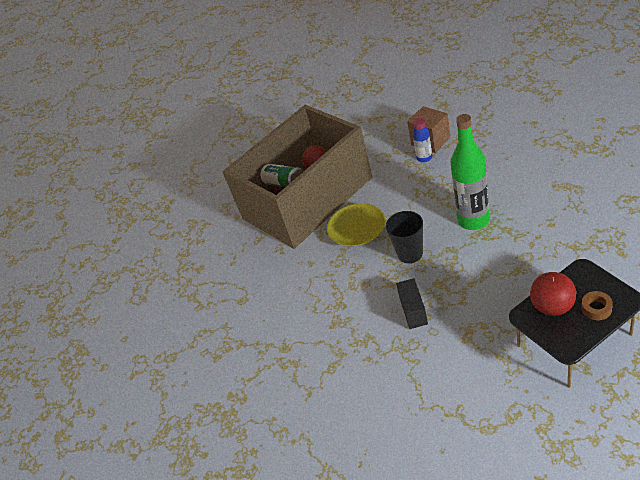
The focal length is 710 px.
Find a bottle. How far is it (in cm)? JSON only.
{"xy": [469, 179], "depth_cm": 155.6}
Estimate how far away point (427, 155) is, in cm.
185.7
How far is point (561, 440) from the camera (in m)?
1.280
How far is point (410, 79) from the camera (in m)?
2.139
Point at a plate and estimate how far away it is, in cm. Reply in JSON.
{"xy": [356, 224], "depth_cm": 176.5}
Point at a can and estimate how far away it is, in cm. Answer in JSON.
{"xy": [279, 174], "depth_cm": 174.3}
